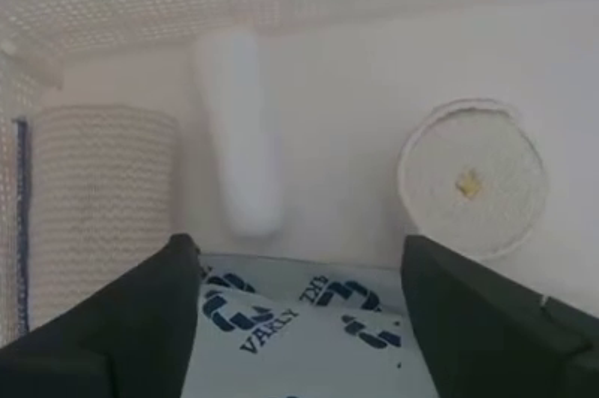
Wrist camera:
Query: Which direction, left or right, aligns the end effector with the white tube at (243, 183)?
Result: left
